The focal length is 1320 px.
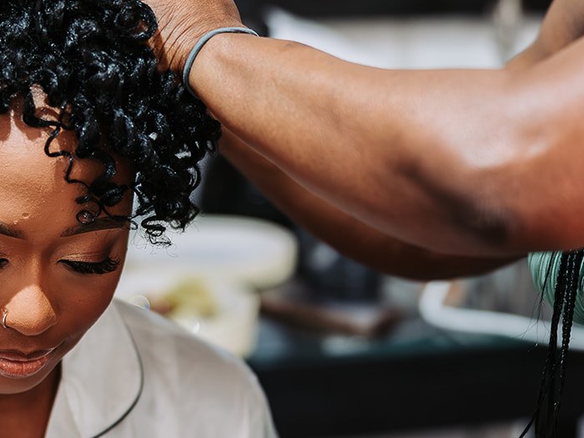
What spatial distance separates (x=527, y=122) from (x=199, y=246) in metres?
1.25

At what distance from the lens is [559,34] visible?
1317 millimetres

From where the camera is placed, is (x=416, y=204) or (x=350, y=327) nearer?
(x=416, y=204)

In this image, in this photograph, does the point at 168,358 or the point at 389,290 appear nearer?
the point at 168,358

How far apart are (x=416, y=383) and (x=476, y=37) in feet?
2.94

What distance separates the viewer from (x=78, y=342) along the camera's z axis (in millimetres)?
1197

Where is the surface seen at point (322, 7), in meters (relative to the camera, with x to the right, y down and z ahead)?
(0.05, -0.38, 2.37)

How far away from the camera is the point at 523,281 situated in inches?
78.6

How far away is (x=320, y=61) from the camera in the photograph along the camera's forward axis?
89 cm

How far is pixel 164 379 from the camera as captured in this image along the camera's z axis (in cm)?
130

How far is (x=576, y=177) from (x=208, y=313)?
1.01m

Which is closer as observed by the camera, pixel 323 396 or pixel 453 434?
pixel 323 396

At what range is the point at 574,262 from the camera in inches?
46.7

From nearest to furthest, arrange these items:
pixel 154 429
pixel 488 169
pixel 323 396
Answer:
pixel 488 169
pixel 154 429
pixel 323 396

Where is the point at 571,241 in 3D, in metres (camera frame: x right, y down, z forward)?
(0.17, 0.01, 0.85)

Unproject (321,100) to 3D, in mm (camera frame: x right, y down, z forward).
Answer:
(19, -78, 870)

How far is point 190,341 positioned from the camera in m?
1.35

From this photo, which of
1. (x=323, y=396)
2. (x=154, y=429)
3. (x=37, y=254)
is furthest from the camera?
(x=323, y=396)

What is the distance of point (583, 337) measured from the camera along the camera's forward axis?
6.34 ft

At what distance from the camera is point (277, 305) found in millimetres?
1965

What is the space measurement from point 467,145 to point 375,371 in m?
1.06

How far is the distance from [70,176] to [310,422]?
92 centimetres

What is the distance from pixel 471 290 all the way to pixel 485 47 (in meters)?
0.71
